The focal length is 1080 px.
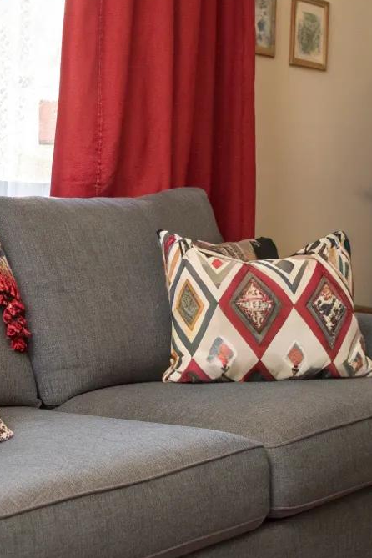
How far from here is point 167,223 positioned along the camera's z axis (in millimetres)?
2841

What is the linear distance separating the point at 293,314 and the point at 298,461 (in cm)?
54

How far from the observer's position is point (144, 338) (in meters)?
2.58

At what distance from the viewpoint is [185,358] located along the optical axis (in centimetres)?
252

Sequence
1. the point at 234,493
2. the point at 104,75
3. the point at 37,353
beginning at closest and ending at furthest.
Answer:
the point at 234,493 → the point at 37,353 → the point at 104,75

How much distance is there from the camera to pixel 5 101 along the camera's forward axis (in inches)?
123

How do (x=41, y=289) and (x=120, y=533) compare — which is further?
(x=41, y=289)

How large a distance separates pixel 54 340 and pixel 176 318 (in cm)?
32

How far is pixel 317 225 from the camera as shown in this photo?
4.08 m

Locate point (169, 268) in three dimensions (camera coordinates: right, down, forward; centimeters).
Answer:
(-4, -2, 261)

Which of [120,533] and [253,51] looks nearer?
[120,533]

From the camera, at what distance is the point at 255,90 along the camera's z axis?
3710 mm

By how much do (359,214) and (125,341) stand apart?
6.43 ft

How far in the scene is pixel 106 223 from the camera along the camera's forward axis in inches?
104

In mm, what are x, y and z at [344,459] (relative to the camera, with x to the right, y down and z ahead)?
(312, 354, 2201)

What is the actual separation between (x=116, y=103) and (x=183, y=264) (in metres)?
0.70

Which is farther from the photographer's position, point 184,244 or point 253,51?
point 253,51

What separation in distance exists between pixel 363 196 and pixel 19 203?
6.83ft

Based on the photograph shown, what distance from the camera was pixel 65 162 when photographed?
3.03m

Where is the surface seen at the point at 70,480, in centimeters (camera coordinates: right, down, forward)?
(-17, 30, 163)

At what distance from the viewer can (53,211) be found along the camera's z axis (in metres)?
2.57

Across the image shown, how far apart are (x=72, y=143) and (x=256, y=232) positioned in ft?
3.17

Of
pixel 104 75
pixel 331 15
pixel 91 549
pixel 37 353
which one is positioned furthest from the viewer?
pixel 331 15
